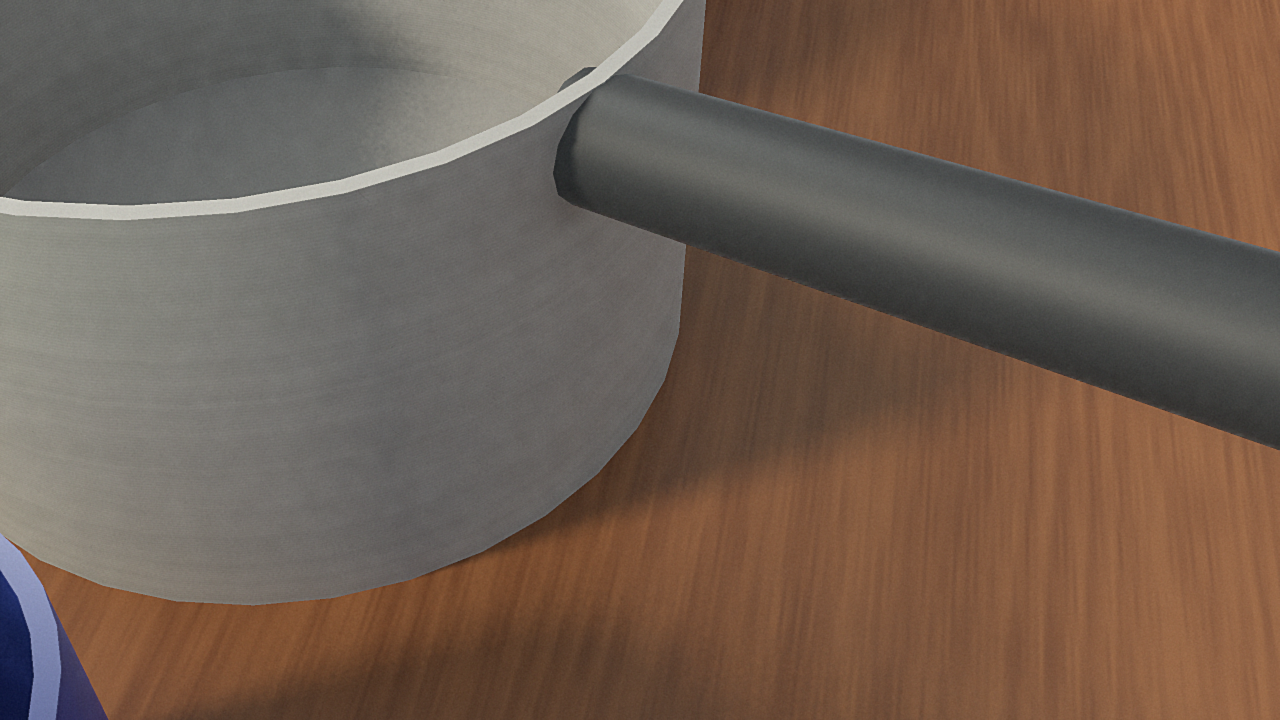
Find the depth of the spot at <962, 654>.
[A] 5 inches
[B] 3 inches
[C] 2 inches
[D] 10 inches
[D] 10 inches
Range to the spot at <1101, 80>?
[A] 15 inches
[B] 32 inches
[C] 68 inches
[A] 15 inches
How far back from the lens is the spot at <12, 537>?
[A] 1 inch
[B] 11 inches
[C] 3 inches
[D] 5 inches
[B] 11 inches
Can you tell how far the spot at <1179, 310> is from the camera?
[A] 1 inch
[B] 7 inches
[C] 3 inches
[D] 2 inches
[B] 7 inches
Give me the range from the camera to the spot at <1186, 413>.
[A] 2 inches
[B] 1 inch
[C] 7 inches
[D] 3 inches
[C] 7 inches
